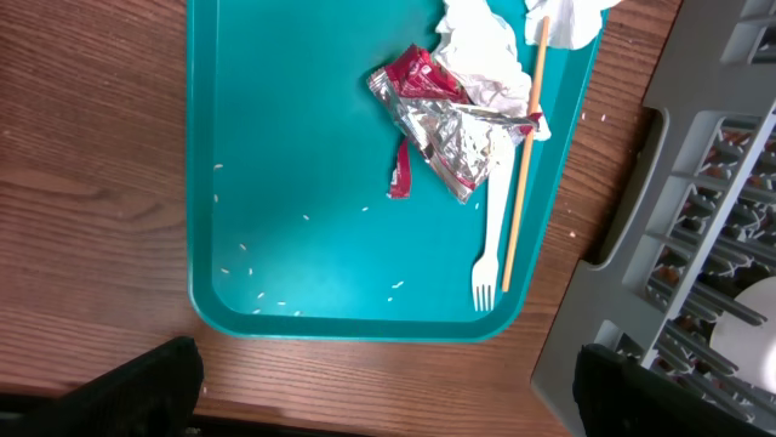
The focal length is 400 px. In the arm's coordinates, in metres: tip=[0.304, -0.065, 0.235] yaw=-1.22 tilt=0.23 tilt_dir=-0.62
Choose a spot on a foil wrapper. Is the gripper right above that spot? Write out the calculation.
Foil wrapper: pixel (462, 134)
Spot straight below the gripper: (331, 167)
Gap right in the picture ~ 0.094 m
Gap up in the picture ~ 0.030 m
Picture right, in the arm's axes = (cos(yaw), sin(yaw)) = (cos(-1.22), sin(-1.22)) = (0.344, -0.939)
Picture up, in the arm's axes = (-sin(yaw), cos(yaw)) = (0.939, 0.344)
Move = gap right * picture right + gap up * picture up = 0.094 * (0.344, -0.939) + 0.030 * (0.939, 0.344) = (0.061, -0.078) m
New position = tip + move = (0.304, -0.065) + (0.061, -0.078) = (0.365, -0.143) m
Length of the move = sqrt(0.061**2 + (-0.078)**2) = 0.099 m
Lined up (within 0.02 m)? 0.099 >= 0.02, so no
